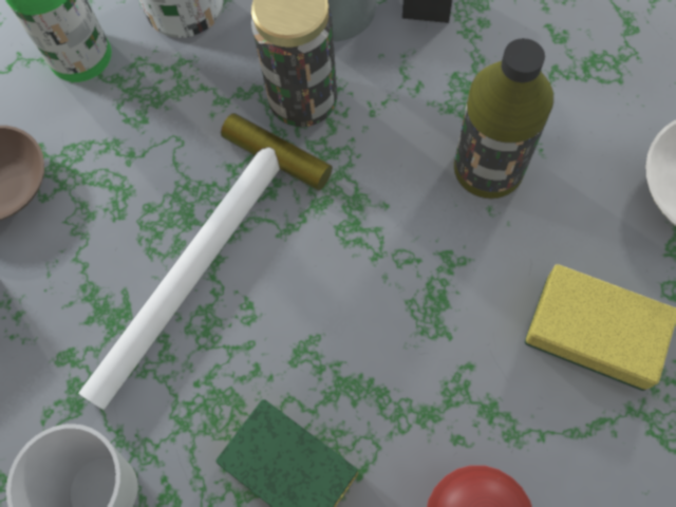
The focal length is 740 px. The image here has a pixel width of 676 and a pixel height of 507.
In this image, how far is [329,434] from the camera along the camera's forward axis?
0.617 meters

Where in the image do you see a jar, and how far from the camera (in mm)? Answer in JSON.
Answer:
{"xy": [296, 58], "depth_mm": 619}

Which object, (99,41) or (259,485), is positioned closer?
(259,485)

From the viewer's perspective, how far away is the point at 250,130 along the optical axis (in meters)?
0.696

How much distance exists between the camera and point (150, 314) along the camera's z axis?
63.4cm

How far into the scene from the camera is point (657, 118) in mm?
714

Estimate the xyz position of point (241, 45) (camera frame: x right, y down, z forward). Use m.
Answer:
(-0.100, -0.214, 0.764)

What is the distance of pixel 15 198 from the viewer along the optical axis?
0.705 metres

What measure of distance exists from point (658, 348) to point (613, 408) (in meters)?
0.062

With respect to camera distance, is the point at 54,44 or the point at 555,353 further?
the point at 54,44

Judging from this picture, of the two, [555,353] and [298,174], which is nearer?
[555,353]

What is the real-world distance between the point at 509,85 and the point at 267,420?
0.323 m

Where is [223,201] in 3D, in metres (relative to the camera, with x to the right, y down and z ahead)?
(-0.104, -0.048, 0.676)

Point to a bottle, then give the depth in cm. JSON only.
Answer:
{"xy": [504, 121], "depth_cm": 57.5}

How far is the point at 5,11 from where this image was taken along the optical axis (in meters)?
0.793

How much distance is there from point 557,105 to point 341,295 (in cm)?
28.5

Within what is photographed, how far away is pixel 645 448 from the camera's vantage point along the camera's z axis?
60.3 centimetres

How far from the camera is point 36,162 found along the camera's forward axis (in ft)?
2.321

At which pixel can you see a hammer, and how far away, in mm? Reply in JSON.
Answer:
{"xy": [205, 246], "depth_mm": 656}

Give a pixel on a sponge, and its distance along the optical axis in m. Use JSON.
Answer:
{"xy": [602, 327], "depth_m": 0.609}

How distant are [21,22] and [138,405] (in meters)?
0.364
